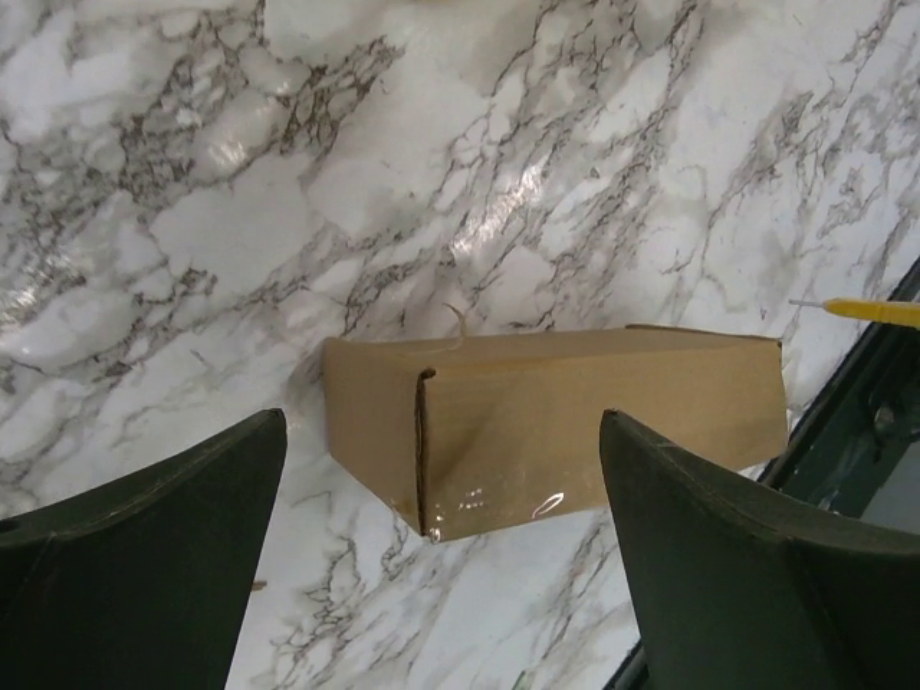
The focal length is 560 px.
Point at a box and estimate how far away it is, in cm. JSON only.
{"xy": [470, 431], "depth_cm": 16.8}
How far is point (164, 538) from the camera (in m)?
0.090
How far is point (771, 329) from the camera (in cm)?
40.2
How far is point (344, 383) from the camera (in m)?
0.217
